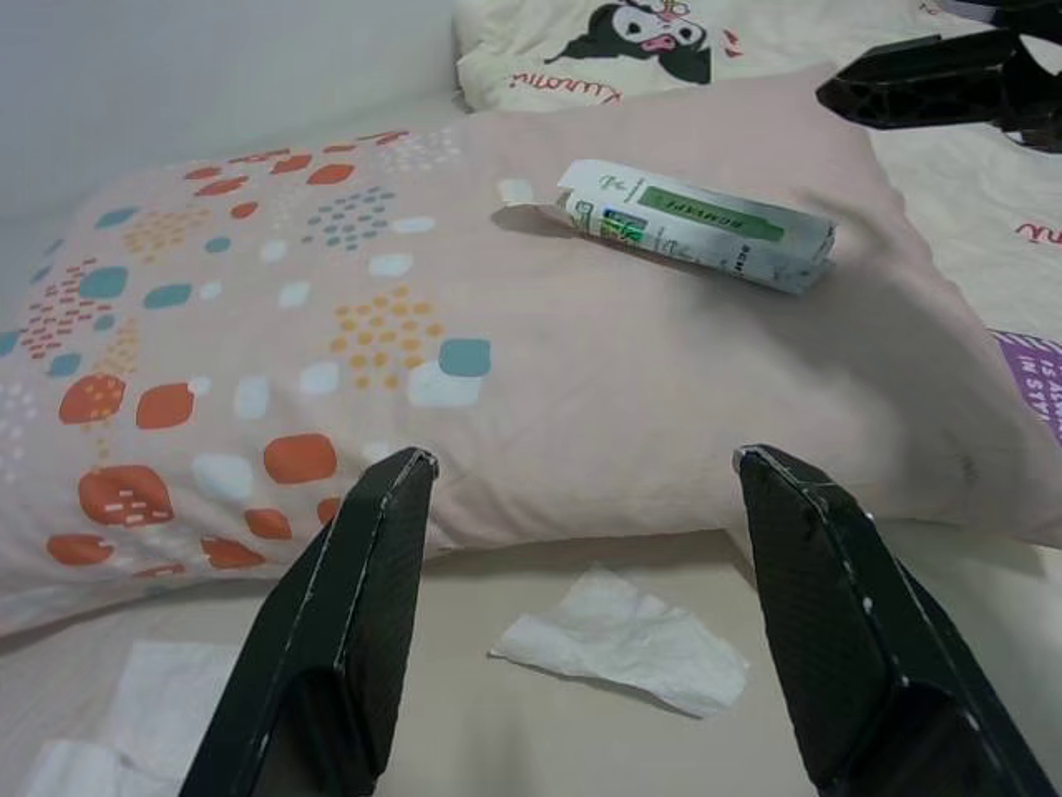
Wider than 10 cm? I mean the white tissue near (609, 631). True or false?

False.

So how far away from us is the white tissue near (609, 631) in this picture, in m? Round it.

About 0.36 m.

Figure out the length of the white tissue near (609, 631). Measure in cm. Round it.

About 11 cm.

